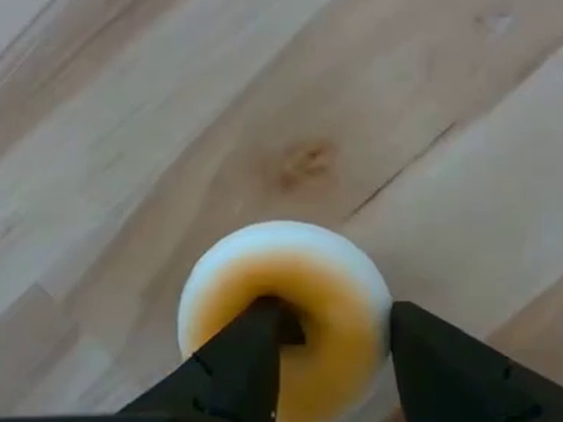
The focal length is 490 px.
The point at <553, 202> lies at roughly 0.113 meters from the camera.
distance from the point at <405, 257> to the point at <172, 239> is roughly 0.058 meters
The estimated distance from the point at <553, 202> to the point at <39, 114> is 0.125 meters.
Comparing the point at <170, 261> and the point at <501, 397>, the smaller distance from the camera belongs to the point at <501, 397>.
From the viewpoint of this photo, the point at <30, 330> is 0.126 meters away.
